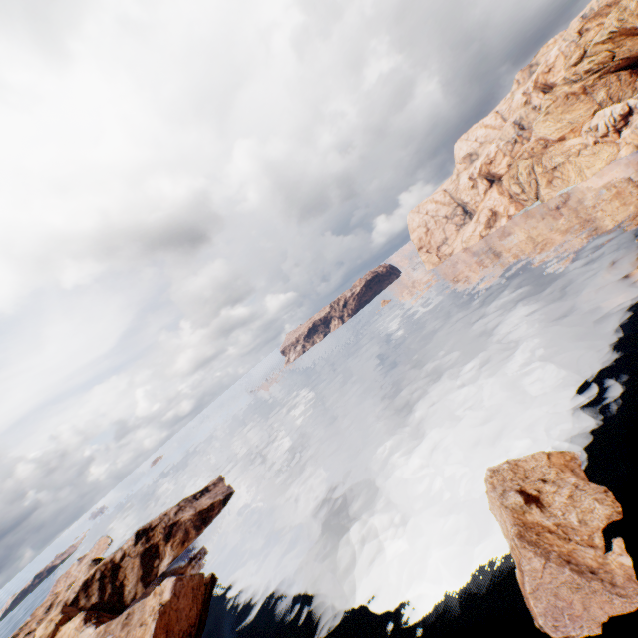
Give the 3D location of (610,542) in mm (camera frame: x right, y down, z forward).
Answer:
(19724, 15138, 21578)

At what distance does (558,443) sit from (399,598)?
2053 cm

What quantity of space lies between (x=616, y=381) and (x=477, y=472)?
16.4 meters

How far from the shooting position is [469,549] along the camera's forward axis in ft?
91.1

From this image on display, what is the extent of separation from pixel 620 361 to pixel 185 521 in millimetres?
85941

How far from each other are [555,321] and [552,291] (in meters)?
10.9

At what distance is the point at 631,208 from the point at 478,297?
102 ft

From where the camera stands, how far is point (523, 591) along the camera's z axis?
2225 centimetres

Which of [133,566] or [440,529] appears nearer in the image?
[440,529]

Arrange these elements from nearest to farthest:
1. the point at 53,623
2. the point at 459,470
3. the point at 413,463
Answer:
1. the point at 459,470
2. the point at 413,463
3. the point at 53,623

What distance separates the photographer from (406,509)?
1437 inches

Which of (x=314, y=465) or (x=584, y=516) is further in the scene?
(x=314, y=465)

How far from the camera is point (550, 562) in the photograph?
21.6m

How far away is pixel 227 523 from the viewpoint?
6700cm

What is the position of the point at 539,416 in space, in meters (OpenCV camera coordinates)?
(23.95, 10.54, 34.59)

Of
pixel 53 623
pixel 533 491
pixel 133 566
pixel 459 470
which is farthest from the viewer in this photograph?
pixel 133 566

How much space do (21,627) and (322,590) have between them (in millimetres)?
88680

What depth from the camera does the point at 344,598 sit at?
106 feet

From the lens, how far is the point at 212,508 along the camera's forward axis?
249 ft

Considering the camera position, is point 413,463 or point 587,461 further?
point 413,463

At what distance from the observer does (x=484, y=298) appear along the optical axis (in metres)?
73.9

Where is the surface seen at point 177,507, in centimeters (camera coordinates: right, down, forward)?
(-3502, 4689, 7919)

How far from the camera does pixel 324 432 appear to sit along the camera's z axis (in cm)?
7288
